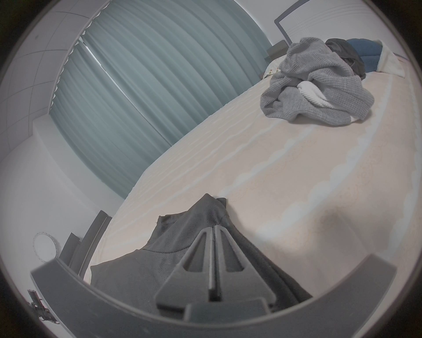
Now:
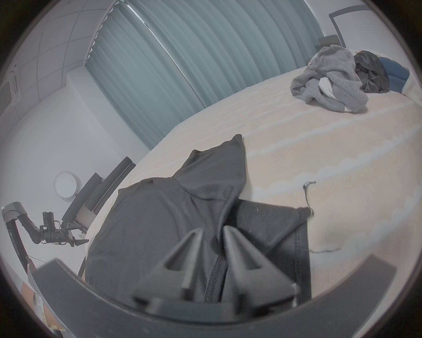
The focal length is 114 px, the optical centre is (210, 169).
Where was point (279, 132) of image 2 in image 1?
[274, 188]
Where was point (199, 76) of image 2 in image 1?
[160, 115]
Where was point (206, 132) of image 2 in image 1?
[169, 186]
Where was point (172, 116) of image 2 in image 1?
[140, 160]
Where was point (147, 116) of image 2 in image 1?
[115, 164]
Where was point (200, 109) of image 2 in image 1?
[166, 148]
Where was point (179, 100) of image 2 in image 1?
[144, 142]
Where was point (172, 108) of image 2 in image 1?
[139, 152]
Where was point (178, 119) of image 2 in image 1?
[147, 162]
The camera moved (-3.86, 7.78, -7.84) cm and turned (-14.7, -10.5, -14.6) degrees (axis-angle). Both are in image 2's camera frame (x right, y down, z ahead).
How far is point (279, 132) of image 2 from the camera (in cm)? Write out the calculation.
Same point in image 1: (274, 188)
Lens distortion: too large to triangulate
Depth by eye ≈ 17.8 cm
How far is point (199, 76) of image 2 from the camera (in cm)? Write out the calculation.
Same point in image 1: (160, 115)
Lens distortion: too large to triangulate
Depth by eye ≈ 111.0 cm
